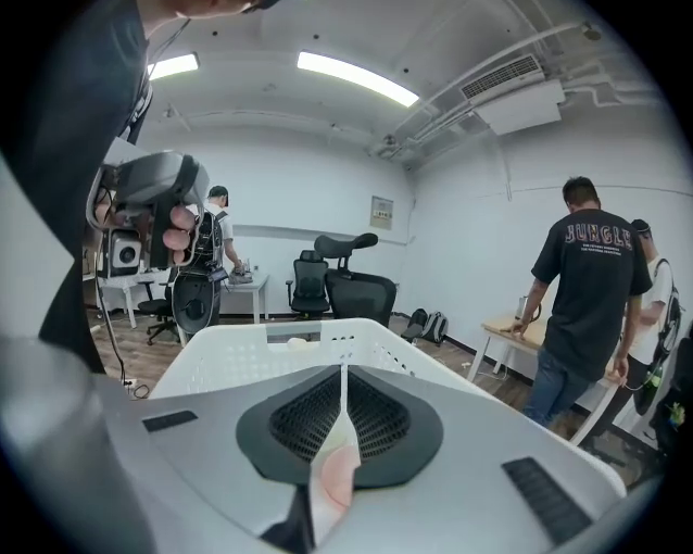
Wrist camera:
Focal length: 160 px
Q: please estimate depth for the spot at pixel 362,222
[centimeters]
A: 281.2 cm
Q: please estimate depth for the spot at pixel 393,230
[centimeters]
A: 306.6 cm
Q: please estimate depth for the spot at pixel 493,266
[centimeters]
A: 172.8 cm
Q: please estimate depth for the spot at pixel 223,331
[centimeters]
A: 18.1 cm
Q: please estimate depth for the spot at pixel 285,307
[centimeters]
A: 263.4 cm
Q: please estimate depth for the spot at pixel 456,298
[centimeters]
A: 222.8 cm
